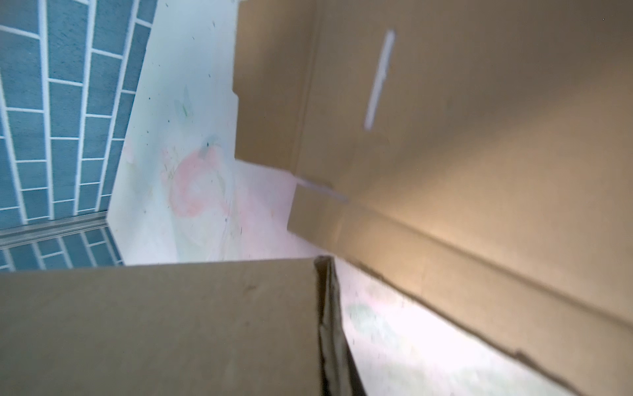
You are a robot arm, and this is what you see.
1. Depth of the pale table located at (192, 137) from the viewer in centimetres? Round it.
I'd estimate 30 cm.
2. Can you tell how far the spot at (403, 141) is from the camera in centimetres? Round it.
The spot at (403, 141) sits about 15 cm away.
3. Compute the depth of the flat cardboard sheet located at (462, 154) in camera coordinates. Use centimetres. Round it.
About 13 cm from the camera.
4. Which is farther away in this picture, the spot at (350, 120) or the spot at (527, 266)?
The spot at (350, 120), by depth.
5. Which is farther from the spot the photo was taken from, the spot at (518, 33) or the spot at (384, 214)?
The spot at (384, 214).
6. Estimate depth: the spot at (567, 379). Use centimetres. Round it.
Approximately 13 cm.
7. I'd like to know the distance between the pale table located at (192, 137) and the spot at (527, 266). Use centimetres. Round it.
approx 36 cm
